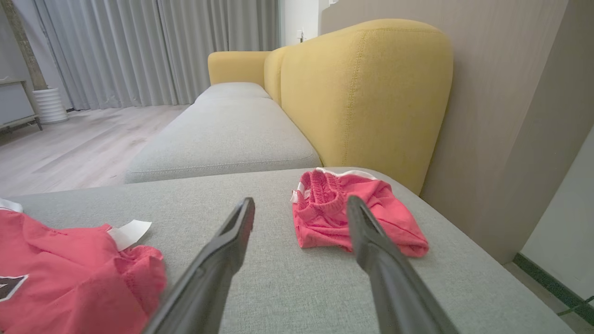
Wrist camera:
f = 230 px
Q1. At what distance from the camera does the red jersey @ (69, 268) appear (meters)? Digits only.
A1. 0.200

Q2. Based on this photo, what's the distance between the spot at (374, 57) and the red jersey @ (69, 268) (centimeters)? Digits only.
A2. 62.1

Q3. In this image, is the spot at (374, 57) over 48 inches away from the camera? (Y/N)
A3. N

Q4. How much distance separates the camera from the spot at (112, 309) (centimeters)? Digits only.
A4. 15.6

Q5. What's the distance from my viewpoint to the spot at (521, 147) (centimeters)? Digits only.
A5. 48.1

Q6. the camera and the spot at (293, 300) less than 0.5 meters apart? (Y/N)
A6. Y

